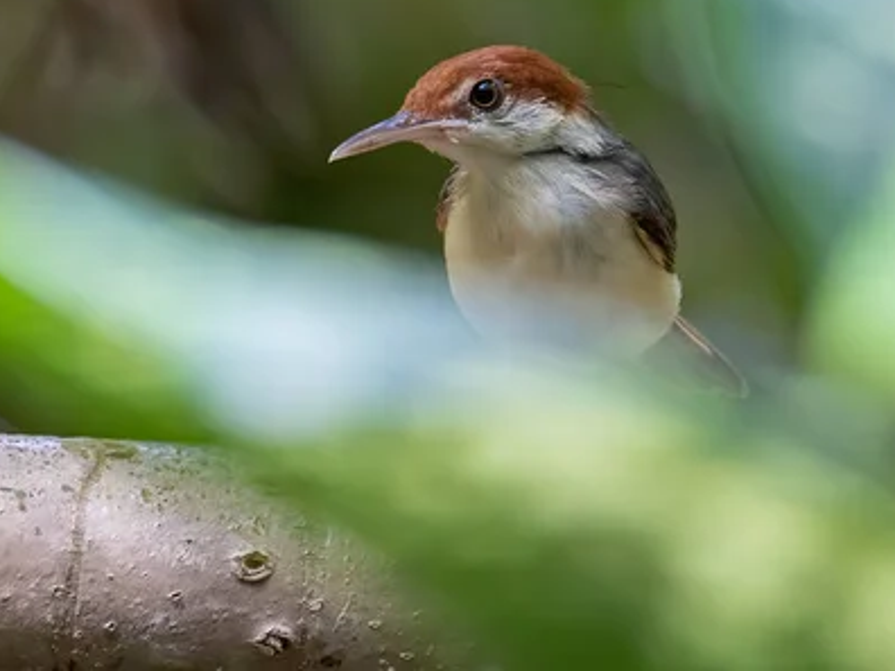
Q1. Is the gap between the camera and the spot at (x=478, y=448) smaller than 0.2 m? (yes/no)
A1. Yes

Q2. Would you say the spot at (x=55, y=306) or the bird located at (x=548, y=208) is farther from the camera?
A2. The bird located at (x=548, y=208)

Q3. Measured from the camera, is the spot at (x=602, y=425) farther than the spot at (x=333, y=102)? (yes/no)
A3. No

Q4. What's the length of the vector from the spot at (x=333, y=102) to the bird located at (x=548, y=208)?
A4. 0.135 m

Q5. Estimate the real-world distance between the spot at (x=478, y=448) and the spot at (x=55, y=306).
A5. 0.042 m

